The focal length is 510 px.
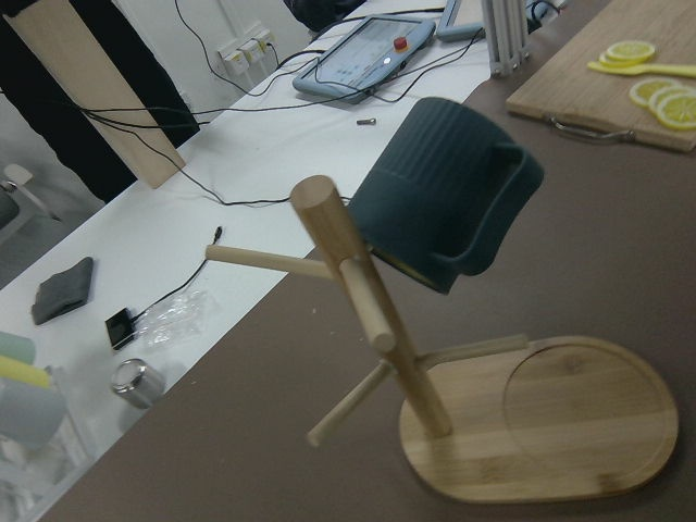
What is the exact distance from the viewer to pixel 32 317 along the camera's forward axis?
0.949 meters

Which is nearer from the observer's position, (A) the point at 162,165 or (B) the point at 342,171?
(B) the point at 342,171

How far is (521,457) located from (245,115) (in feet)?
3.367

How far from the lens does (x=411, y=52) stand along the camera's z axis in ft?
3.551

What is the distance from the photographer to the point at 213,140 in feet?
3.874

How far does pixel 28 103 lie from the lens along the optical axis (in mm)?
1185

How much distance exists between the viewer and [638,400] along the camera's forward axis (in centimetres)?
40.3

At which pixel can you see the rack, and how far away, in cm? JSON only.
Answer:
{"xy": [544, 436], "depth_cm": 40.9}

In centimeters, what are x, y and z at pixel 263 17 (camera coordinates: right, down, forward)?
(-42.3, -122.8, 252.1)

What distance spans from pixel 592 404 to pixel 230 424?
13.68 inches

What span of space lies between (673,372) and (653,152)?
0.916ft

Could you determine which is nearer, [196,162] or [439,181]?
[439,181]

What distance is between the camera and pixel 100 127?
1.024 m

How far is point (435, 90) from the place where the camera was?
0.998m

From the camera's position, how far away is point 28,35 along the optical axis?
880 millimetres

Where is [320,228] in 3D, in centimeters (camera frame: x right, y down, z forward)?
(-1.4, -1.8, 25.6)

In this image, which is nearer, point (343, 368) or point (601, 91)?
point (343, 368)

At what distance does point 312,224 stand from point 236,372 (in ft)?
1.193
